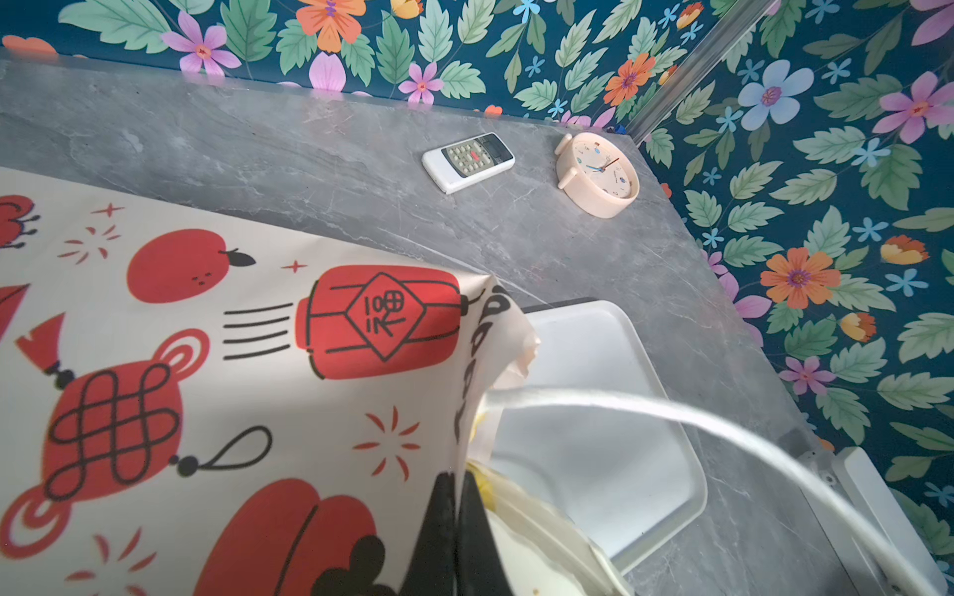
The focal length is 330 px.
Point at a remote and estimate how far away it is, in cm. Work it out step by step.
Location: (465, 162)
Edge pixels: (460, 141), (477, 182)
Size in pixels = √((477 - 460)² + (182 - 141)²) = 44 px
Physical size ≈ 5.6 cm
Distance from the camera = focal length × physical size / size in pixels = 330 × 5.6 / 44 = 42.0 cm
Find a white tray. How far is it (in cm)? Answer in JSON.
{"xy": [614, 466], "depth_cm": 32.2}
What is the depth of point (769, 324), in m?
0.555
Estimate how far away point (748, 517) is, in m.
0.365
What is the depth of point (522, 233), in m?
0.418
